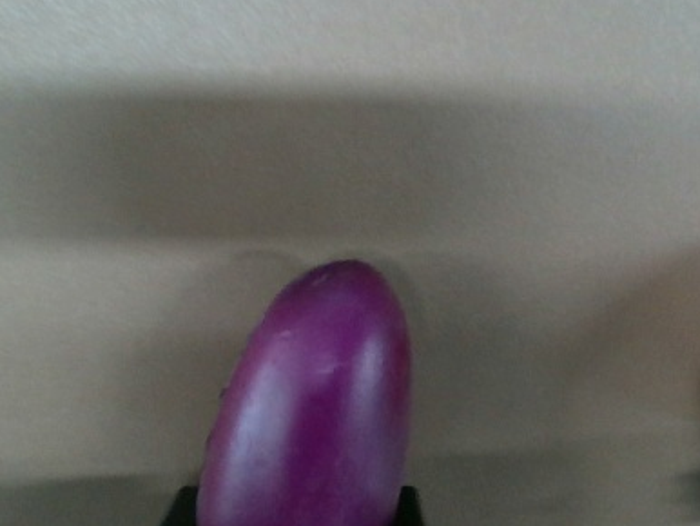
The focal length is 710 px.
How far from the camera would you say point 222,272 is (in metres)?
0.143

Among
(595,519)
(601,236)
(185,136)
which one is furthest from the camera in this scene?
(595,519)

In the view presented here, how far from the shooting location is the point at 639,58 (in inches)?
5.78

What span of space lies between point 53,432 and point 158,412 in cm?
2.2

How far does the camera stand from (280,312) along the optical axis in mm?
128

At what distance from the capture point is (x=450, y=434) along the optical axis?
0.164 meters

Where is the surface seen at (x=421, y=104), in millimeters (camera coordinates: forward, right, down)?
(141, 14, -32)

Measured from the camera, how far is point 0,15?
0.123 m

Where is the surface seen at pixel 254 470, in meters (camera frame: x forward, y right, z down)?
(0.124, -0.017, 0.037)

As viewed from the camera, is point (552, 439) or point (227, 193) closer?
point (227, 193)

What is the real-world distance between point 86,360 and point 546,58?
112mm

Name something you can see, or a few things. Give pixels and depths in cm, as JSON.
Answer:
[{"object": "eggplant", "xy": [307, 452], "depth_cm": 12.2}]

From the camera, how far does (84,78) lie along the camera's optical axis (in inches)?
5.04

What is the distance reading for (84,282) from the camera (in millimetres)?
138

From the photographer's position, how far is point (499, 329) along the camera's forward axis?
6.25 inches

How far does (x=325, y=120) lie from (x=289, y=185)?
15 millimetres

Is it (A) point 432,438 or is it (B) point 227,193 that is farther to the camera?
(A) point 432,438

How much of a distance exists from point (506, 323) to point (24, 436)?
106mm
